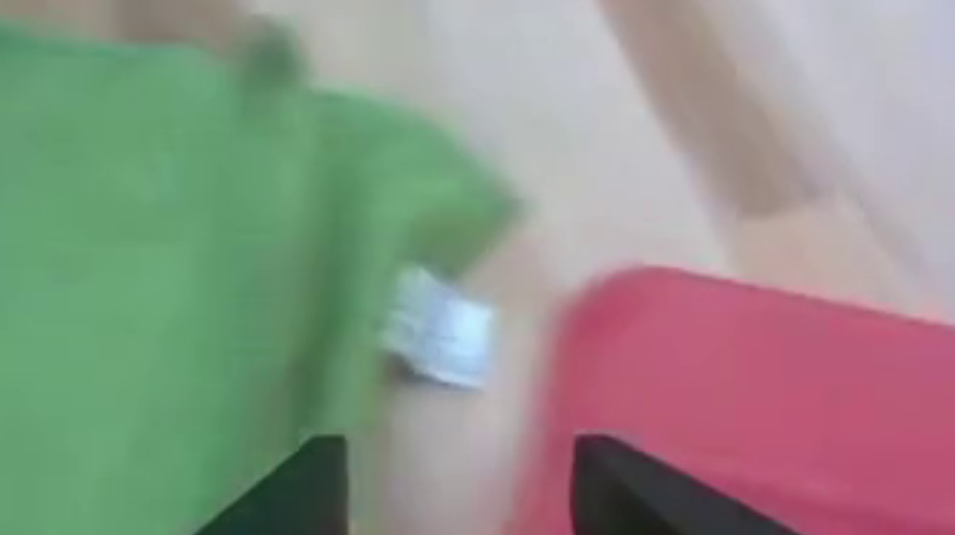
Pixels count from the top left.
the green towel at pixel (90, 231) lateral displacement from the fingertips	8 cm left
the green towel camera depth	23 cm
